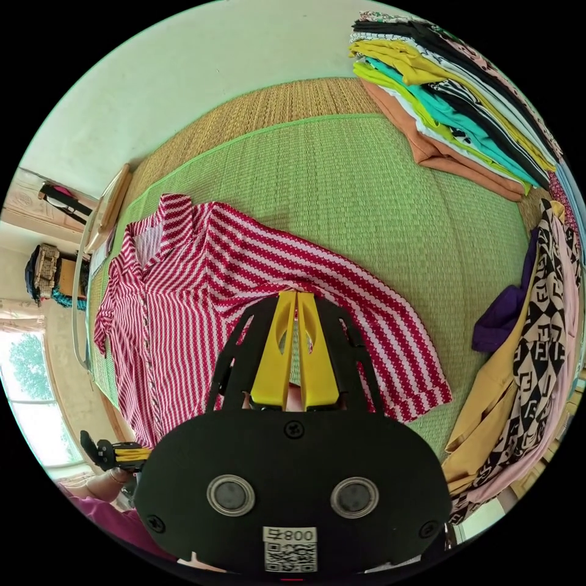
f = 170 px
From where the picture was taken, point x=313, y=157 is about 7.6 in away.
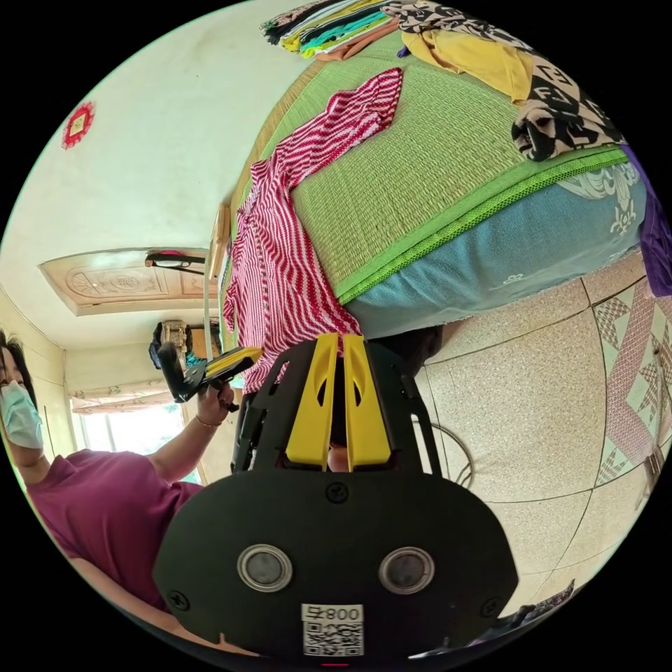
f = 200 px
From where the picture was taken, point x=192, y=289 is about 67.1 in away.
